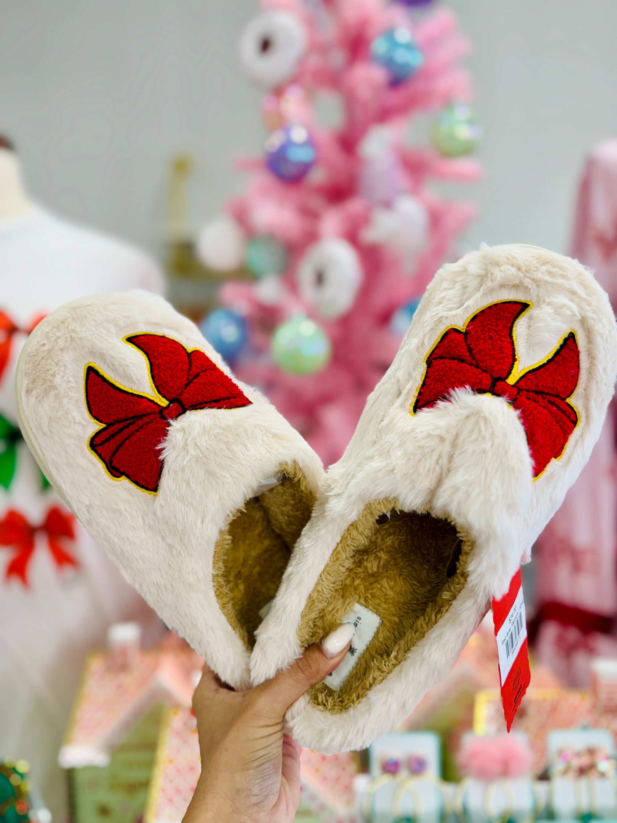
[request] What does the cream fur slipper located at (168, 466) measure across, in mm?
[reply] It measures about 126 mm.
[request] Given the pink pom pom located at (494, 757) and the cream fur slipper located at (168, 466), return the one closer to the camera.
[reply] The cream fur slipper is closer to the camera.
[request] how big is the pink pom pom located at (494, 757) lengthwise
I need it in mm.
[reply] Around 59 mm, longest side.
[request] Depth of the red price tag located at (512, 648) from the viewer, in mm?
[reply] 540 mm, roughly.
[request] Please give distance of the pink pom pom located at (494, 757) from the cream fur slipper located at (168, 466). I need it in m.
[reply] The distance is about 0.415 m.
